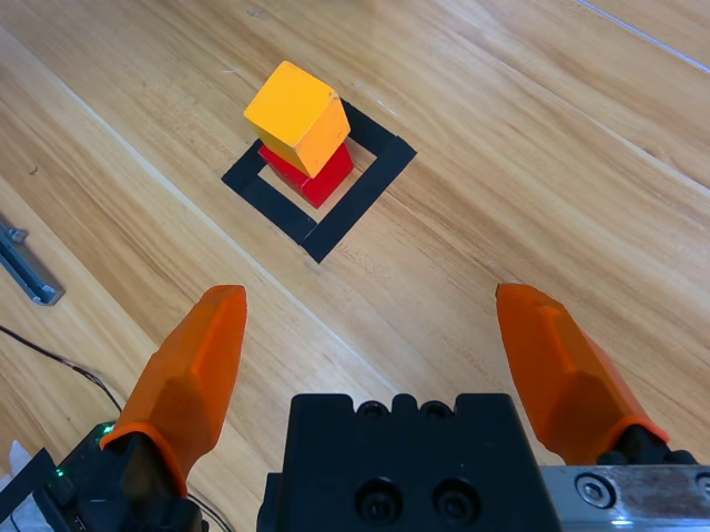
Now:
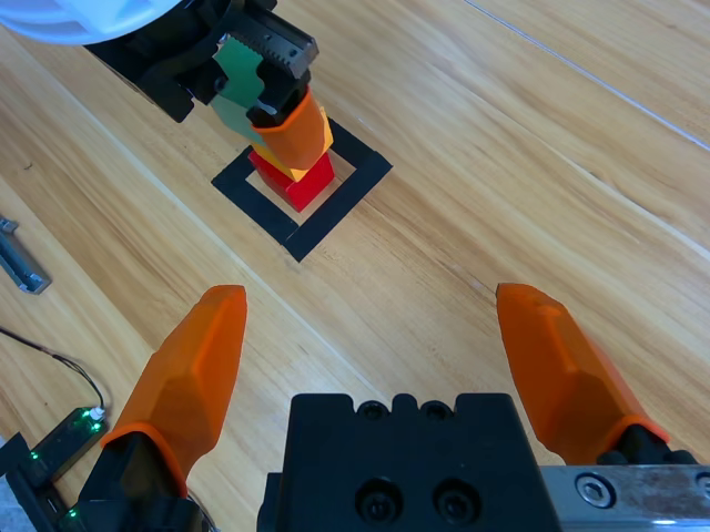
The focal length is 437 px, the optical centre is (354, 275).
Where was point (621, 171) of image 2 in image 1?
[681, 145]
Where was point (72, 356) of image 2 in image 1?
[91, 368]
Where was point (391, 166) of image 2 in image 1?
[415, 153]
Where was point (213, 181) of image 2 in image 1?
[223, 178]
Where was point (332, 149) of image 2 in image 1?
[350, 137]
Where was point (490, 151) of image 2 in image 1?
[527, 130]
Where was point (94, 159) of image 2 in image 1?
[99, 159]
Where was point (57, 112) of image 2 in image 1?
[58, 111]
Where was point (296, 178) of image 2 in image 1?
[311, 174]
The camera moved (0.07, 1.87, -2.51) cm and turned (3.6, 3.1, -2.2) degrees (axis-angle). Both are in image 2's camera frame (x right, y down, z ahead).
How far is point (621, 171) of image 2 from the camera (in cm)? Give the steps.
Same point in image 1: (681, 145)
Lens distortion: small
Without the rotation = (681, 145) rotated by (-3.6, -3.1, 2.2) degrees = (645, 190)
Parallax in x = 645 - 621 = 24 px
Pixels from centre = 645 - 354 = 291 px
Depth = (focal length · move right - pixels from centre · move ahead) / parallax = (437 · 0.07 - 291 · (-2.51)) / 24 = (30.59 - (-730.41)) / 24 = 761 / 24 = 31.7 cm
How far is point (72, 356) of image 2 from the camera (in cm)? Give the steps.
Same point in image 1: (91, 368)
Lens distortion: small
Without the rotation = (91, 368) rotated by (-3.6, -3.1, 2.2) degrees = (49, 390)
Parallax in y = 390 - 356 = 34 px
Pixels from centre = 390 - 275 = 115 px
Depth = (focal length · move down - pixels from centre · move ahead) / parallax = (437 · 1.87 - 115 · (-2.51)) / 34 = (817.19 - (-288.65)) / 34 = 1105.84 / 34 = 32.5 cm
